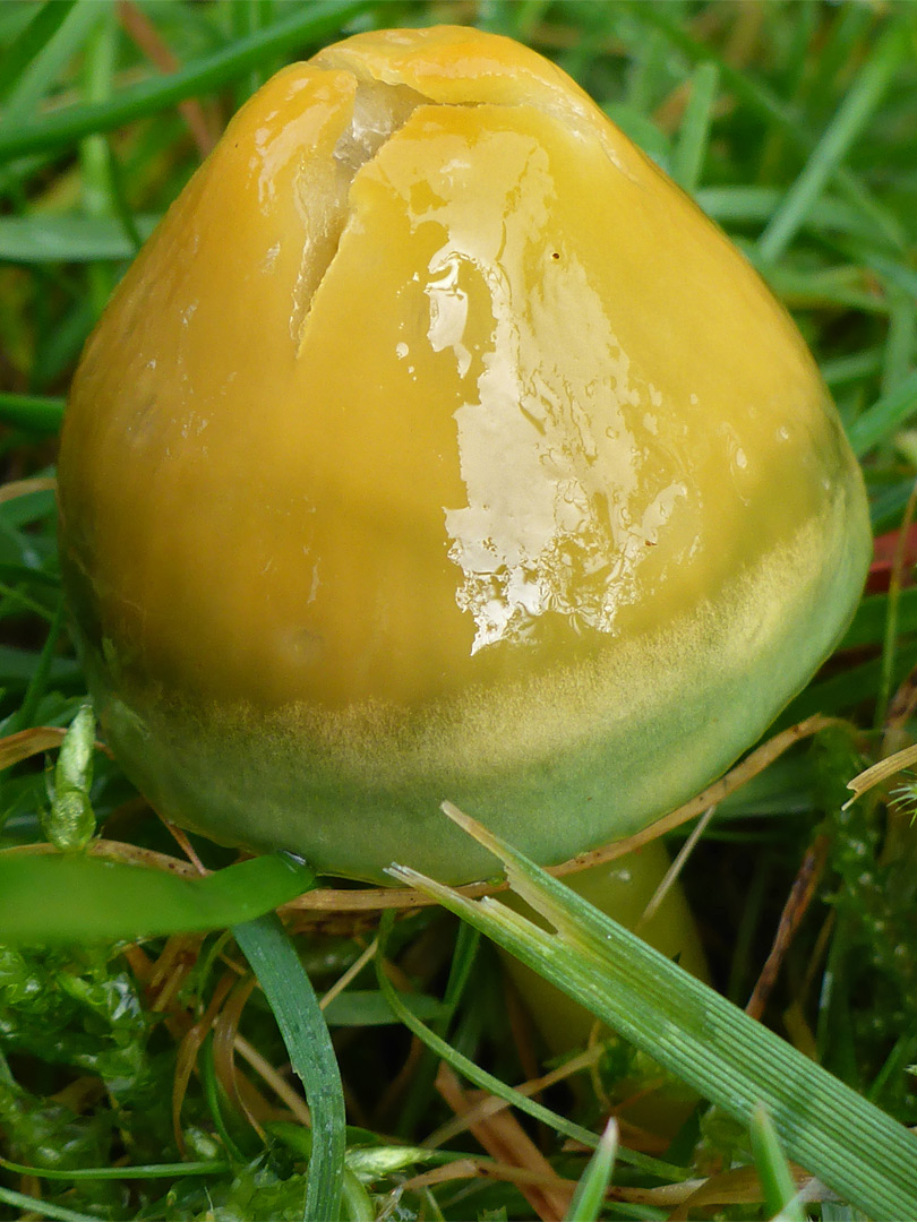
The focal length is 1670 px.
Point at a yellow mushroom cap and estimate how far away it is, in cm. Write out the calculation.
Location: (445, 473)
Endpoints: (414, 33), (470, 876)
Span in pixels = sqrt((470 - 414)^2 + (876 - 33)^2) = 845 px
Actual span: about 2.4 cm
Depth = focal length * actual span / span in pixels = 1670 * 2.4 / 845 = 4.7 cm
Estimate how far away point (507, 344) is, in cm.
4.7
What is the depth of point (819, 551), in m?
0.05
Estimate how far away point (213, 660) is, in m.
0.05
